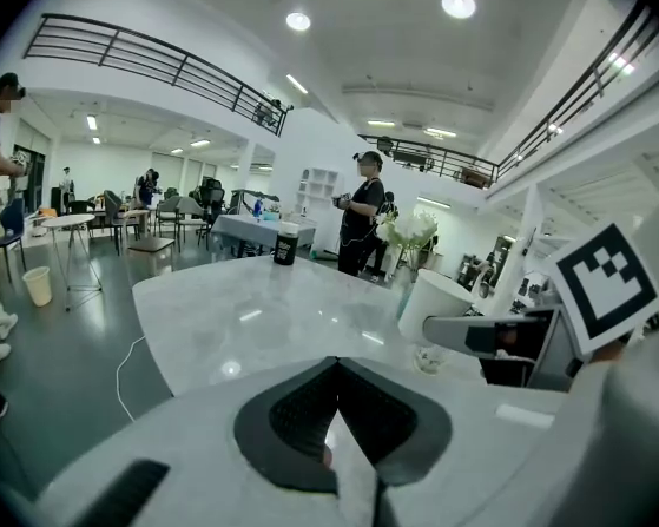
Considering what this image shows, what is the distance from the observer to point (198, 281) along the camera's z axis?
405 millimetres

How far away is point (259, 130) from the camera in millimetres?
3664

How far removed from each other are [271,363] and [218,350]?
8.6 cm

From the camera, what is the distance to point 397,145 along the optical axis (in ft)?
14.438

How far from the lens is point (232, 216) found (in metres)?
1.524

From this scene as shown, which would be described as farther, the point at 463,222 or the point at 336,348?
the point at 463,222

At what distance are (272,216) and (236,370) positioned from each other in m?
1.751

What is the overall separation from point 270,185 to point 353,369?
492.9 cm

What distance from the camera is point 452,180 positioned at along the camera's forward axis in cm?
391.6

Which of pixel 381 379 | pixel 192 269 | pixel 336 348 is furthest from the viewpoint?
pixel 192 269

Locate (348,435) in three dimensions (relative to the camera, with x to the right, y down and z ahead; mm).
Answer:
(20, 205, 159)

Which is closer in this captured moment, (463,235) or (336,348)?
(336,348)

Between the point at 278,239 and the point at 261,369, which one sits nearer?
the point at 261,369

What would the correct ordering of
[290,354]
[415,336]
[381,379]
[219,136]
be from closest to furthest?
[381,379] < [415,336] < [290,354] < [219,136]

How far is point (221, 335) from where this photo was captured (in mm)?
266

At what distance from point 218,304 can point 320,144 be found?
4.442 metres

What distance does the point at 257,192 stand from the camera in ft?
11.580

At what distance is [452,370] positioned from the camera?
29.3 centimetres

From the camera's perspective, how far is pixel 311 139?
379.8 cm

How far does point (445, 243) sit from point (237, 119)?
6.104 metres

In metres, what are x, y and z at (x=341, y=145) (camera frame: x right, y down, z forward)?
(0.239, -2.637, 3.582)

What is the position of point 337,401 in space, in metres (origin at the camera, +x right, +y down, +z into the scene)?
(0.004, 0.085, 0.093)

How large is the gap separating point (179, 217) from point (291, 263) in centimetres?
274.1
